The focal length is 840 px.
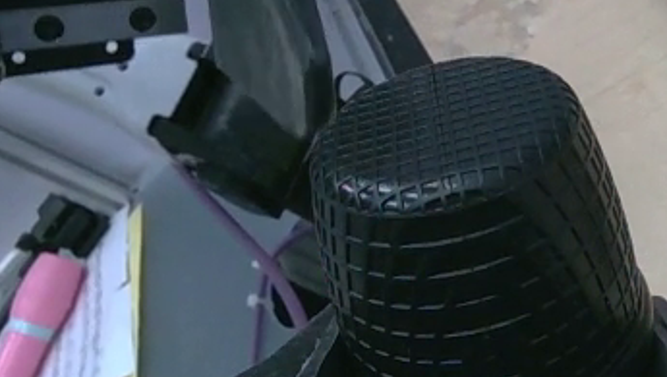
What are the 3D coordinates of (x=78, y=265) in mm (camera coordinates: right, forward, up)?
(-220, 822, -66)

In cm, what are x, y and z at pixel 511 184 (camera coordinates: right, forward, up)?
(2.0, 9.5, 0.0)

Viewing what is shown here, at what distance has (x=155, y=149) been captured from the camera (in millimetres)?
848

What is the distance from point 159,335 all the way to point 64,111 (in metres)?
0.239

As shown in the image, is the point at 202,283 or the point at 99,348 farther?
the point at 99,348

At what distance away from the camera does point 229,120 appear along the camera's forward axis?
0.476m

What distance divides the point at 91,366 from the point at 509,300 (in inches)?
26.71

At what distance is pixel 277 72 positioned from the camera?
0.158 metres

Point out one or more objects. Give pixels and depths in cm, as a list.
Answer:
- black microphone (484, 250): 9.7 cm

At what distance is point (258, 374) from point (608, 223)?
0.047 metres

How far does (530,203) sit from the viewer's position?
96mm

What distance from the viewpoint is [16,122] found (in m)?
0.806

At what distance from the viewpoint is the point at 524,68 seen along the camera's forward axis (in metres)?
0.111

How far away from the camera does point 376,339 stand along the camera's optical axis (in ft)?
0.362

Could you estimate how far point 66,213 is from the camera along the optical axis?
83.1 centimetres

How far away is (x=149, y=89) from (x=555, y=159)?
1.365ft

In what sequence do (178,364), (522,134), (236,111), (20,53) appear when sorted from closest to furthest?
(522,134), (20,53), (236,111), (178,364)

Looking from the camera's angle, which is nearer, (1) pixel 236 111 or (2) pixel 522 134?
(2) pixel 522 134
